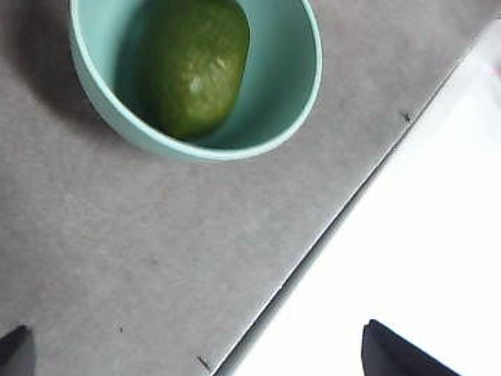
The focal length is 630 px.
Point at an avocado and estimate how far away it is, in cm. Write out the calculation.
Position in the image: (194, 58)
Edge pixels: (145, 59), (245, 63)
Size in pixels = sqrt((245 - 145)^2 + (63 - 59)^2) = 100 px
Actual size: about 5.1 cm
Depth = focal length * actual size / size in pixels = 630 * 5.1 / 100 = 32.1 cm
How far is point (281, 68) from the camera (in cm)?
33.9
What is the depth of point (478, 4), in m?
0.492
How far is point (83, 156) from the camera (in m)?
0.324
